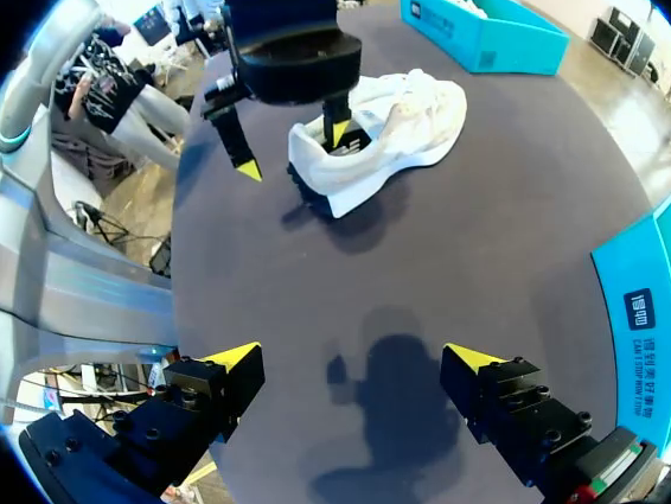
dist the shoe located at (x=389, y=126) to pixel (x=540, y=343): 31.4 cm
dist pixel (x=459, y=268) to pixel (x=528, y=342): 13.3 cm
dist pixel (x=453, y=342) to pixel (x=550, y=329): 14.0 cm
dist pixel (x=458, y=104) to pixel (x=396, y=172): 14.0 cm
more distant: pixel (x=396, y=172) or the shoe located at (x=389, y=126): Pixel (x=396, y=172)
